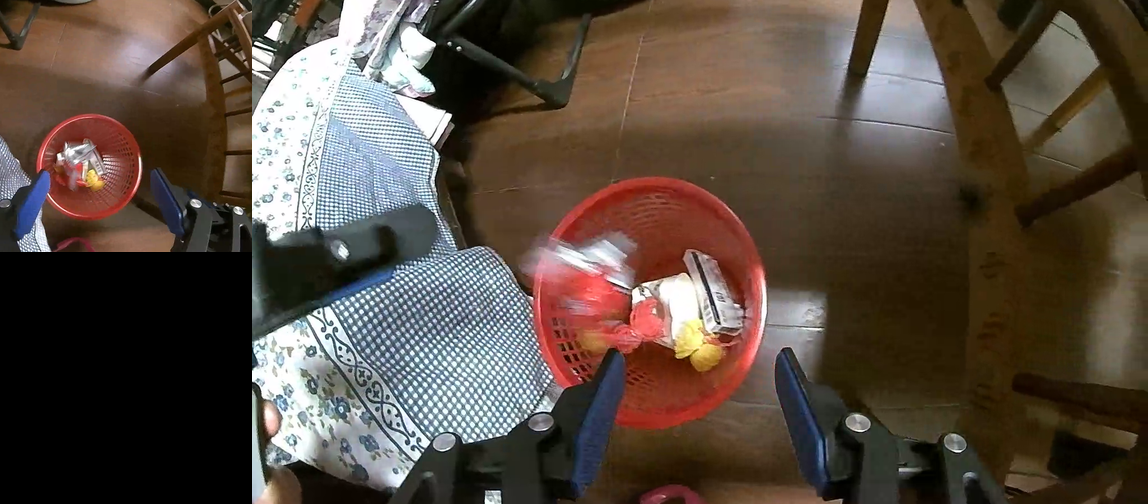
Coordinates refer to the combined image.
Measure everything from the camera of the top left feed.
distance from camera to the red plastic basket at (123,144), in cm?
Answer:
Maybe 35.1 cm.
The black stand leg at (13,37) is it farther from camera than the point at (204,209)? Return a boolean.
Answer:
True
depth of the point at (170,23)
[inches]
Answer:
It's roughly 29.7 in from the lens.
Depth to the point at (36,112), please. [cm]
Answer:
The camera is 41.6 cm from the point at (36,112).
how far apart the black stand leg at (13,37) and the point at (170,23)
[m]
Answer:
Around 0.786 m, point to point.
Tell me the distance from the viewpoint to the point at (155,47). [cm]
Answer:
Its depth is about 65.6 cm.
